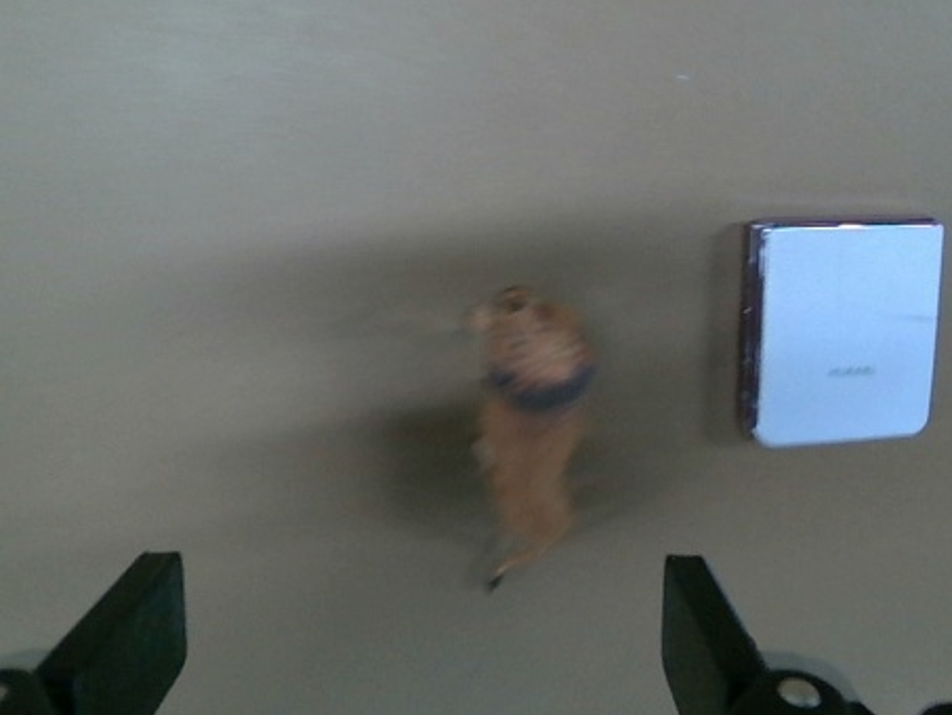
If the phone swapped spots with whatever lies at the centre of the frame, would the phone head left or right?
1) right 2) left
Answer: 2
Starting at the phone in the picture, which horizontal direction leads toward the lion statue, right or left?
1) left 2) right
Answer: 1
